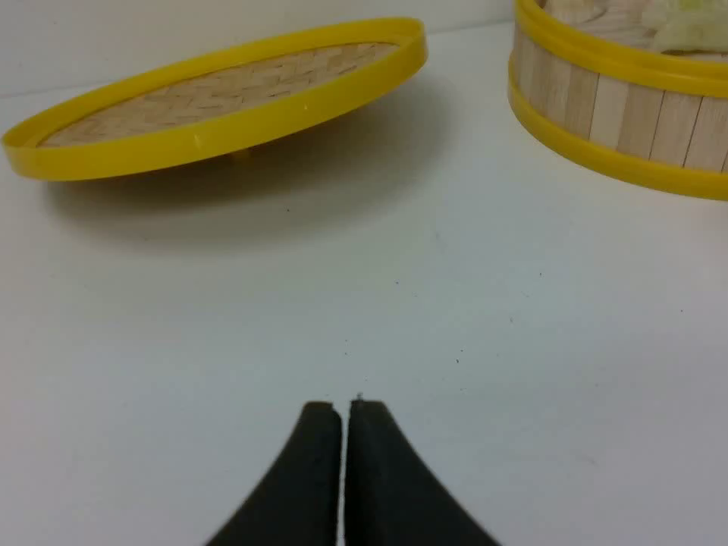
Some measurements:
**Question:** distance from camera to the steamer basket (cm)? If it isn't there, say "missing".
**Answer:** The steamer basket lies at roughly 36.7 centimetres from the camera.

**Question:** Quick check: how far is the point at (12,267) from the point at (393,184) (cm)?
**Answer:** The distance of the point at (12,267) from the point at (393,184) is about 21.9 centimetres.

